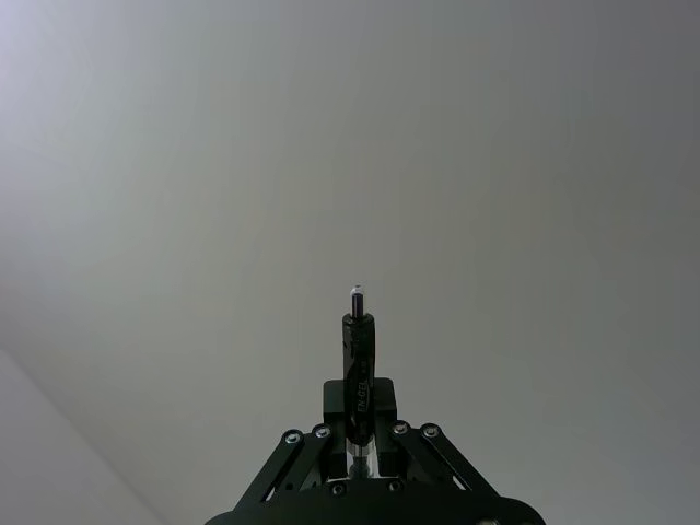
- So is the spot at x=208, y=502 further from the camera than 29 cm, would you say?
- Yes.
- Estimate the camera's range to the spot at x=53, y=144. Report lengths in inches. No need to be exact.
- 16 in.
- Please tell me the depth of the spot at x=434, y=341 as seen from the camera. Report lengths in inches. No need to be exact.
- 14 in.
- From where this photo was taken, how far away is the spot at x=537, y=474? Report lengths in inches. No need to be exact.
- 16 in.
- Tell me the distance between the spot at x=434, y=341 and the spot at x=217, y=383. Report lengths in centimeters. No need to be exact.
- 28 cm.
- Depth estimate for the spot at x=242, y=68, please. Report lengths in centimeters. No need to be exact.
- 30 cm.
